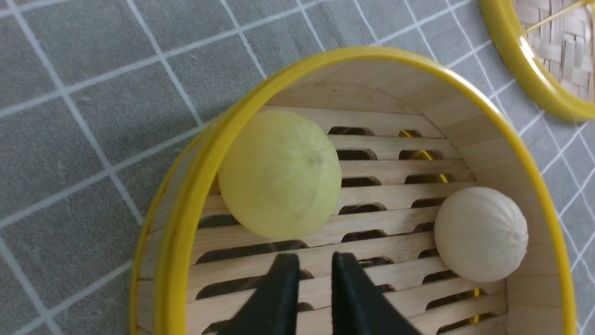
What depth does the camera see the yellow bun at?
Answer:
Somewhere near 15.1 cm.
Does the yellow bun fit in 11 cm of space side to side? Reply YES or NO.
Answer:
YES
